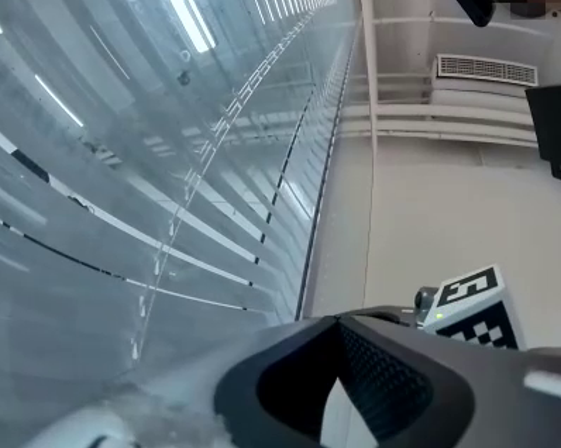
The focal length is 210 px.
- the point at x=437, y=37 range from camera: 103.3 cm
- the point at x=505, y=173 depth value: 124.9 cm
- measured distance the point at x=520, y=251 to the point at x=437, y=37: 191.5 cm
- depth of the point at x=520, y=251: 101.6 cm
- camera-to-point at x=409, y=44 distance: 119.2 cm
